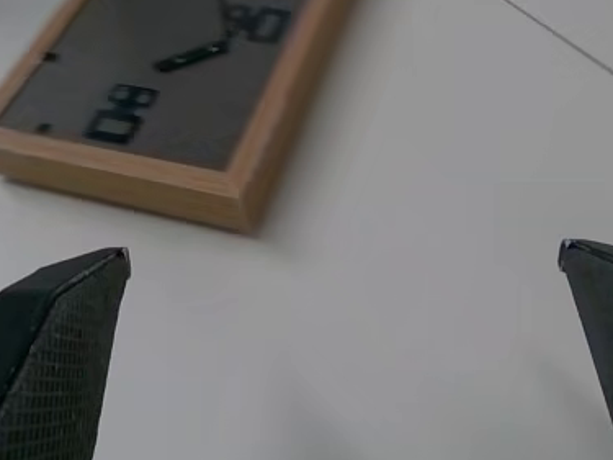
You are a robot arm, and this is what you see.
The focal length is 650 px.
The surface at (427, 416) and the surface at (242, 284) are 2.8 inches apart.
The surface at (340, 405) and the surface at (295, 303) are 1.4 inches apart.
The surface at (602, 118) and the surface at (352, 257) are 4.2 inches apart.
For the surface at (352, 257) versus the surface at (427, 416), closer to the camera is the surface at (427, 416).
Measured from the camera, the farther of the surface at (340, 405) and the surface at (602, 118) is the surface at (602, 118).
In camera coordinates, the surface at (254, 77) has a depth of 9.1 inches.
